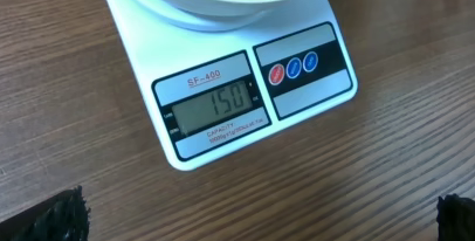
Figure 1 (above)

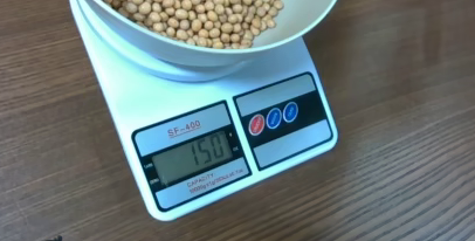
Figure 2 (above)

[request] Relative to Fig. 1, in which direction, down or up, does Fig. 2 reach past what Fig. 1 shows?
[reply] Up.
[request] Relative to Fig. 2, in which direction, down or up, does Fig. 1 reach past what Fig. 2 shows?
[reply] Down.
